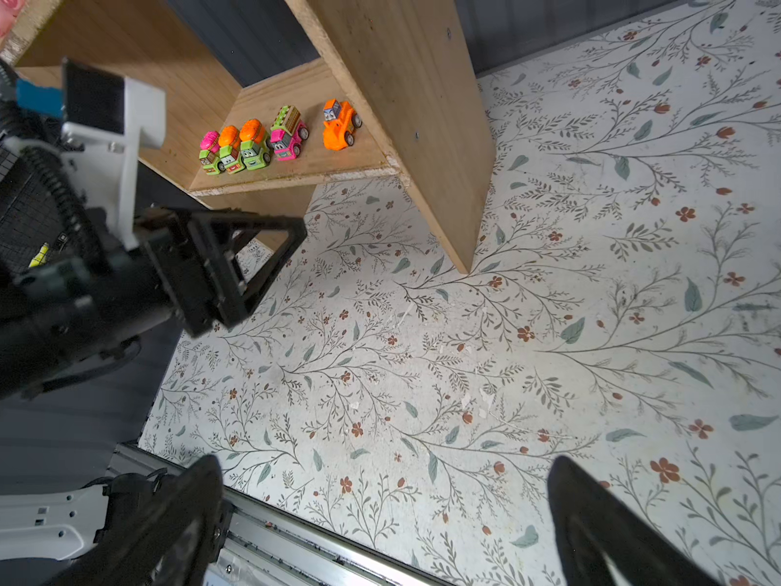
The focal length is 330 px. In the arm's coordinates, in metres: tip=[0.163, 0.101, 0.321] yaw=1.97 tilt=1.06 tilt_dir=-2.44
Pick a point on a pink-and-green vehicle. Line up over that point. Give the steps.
Pink-and-green vehicle: at (290, 131)
Spot straight below the gripper: (530, 479)
Error right in the picture ~ -0.155 m
Error up in the picture ~ 0.324 m
Picture right, in the arm's axes = (cos(yaw), sin(yaw)) = (cos(1.97), sin(1.97)) = (-0.389, 0.921)
Picture up, in the arm's axes = (-sin(yaw), cos(yaw)) = (-0.921, -0.389)
Move = error right * picture right + error up * picture up = -0.155 * (-0.389, 0.921) + 0.324 * (-0.921, -0.389) = (-0.238, -0.269) m
New position = tip + move = (0.163, 0.101) + (-0.238, -0.269) = (-0.075, -0.168) m
Length of the move = sqrt((-0.238)**2 + (-0.269)**2) = 0.359 m
Lined up before moving (within 0.02 m)? 0.359 >= 0.02, so no
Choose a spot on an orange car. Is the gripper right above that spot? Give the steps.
Orange car: at (341, 118)
Spot straight below the gripper: (530, 479)
Error right in the picture ~ -0.085 m
Error up in the picture ~ 0.298 m
Picture right, in the arm's axes = (cos(yaw), sin(yaw)) = (cos(1.97), sin(1.97)) = (-0.389, 0.921)
Picture up, in the arm's axes = (-sin(yaw), cos(yaw)) = (-0.921, -0.389)
Move = error right * picture right + error up * picture up = -0.085 * (-0.389, 0.921) + 0.298 * (-0.921, -0.389) = (-0.241, -0.194) m
New position = tip + move = (0.163, 0.101) + (-0.241, -0.194) = (-0.078, -0.093) m
Length of the move = sqrt((-0.241)**2 + (-0.194)**2) = 0.309 m
Lined up (within 0.02 m)? 0.309 >= 0.02, so no
